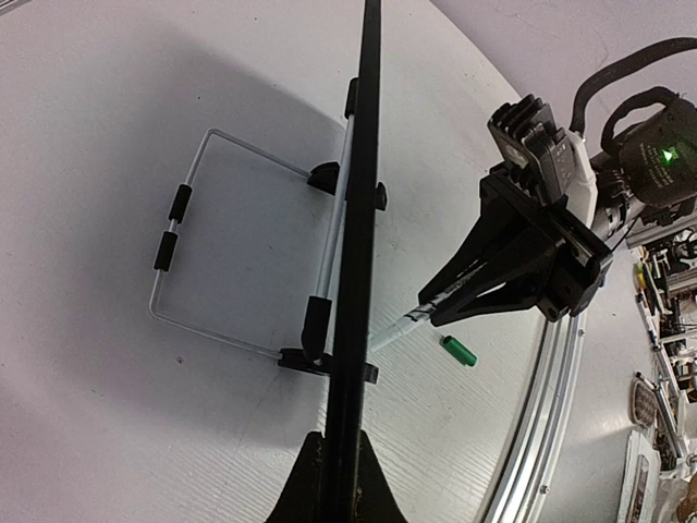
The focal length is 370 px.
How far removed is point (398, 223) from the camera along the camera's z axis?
35.9 centimetres

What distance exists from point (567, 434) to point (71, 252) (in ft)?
1.90

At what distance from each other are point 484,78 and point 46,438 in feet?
2.51

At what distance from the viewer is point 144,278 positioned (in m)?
0.23

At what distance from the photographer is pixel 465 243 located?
0.21m

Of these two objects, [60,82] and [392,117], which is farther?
[392,117]

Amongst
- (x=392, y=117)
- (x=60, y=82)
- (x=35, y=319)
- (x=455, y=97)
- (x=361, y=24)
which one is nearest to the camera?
(x=35, y=319)

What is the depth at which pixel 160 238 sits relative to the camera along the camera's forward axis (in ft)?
0.79

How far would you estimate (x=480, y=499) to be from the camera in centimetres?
30.6

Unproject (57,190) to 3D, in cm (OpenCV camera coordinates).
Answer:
(-20.1, -4.6, 20.9)

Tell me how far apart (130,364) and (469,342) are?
1.021 ft

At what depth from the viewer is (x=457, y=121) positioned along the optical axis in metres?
0.49

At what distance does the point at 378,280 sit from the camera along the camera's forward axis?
0.33m

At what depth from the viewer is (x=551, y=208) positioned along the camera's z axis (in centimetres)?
19.6

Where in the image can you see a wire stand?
[180, 203]

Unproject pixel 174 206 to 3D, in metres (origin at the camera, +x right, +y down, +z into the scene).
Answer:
(-0.118, -0.035, 0.247)

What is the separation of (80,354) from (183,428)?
0.270ft

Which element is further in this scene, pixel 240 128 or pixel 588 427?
pixel 588 427
